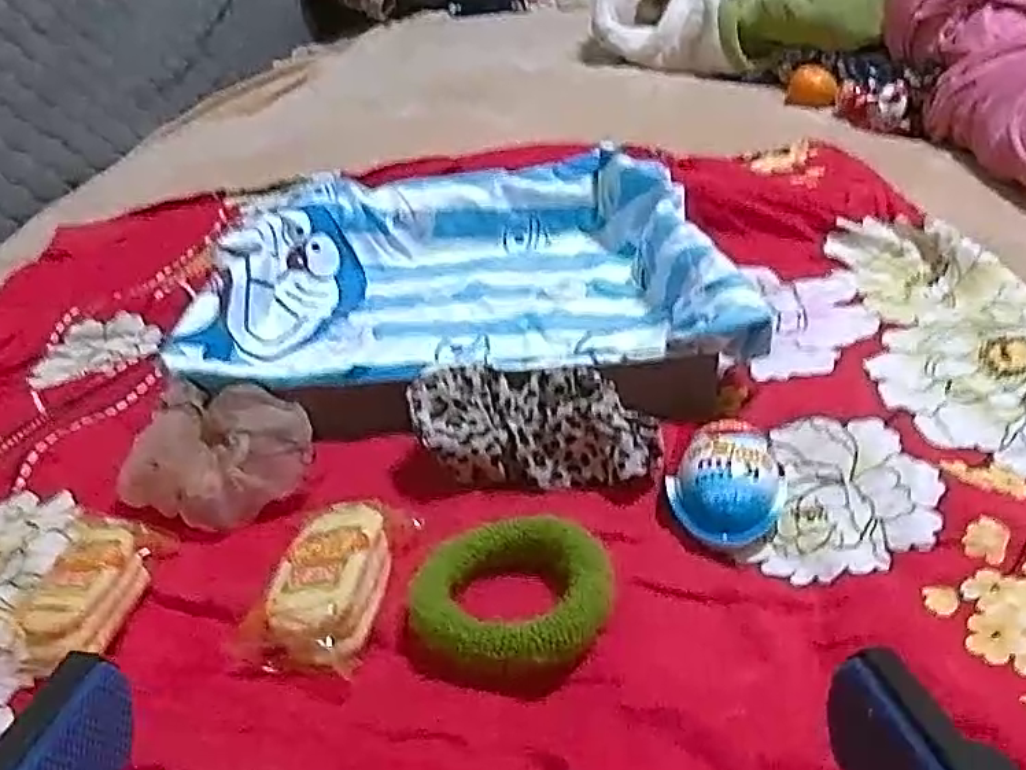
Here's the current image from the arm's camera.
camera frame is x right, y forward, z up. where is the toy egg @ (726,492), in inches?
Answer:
(3.9, 13.2, -1.3)
